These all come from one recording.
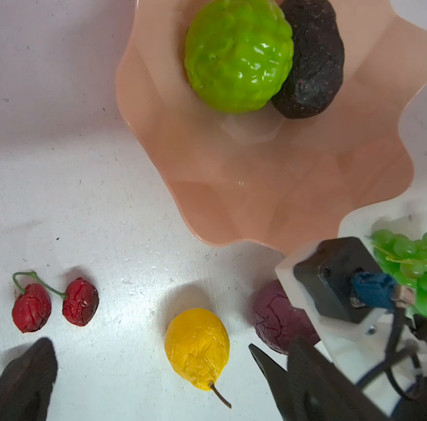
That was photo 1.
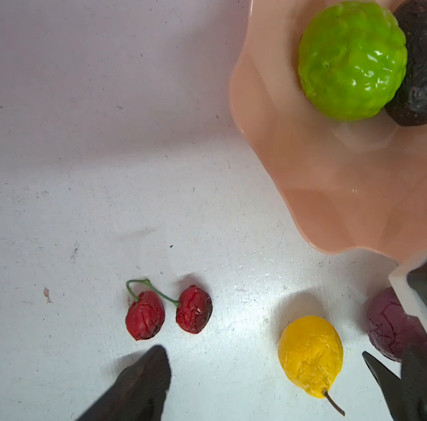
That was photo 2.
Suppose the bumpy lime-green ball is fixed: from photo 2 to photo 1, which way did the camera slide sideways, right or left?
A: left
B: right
B
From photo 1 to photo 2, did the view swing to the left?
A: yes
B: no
A
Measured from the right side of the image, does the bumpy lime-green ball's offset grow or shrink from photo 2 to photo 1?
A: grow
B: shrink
A
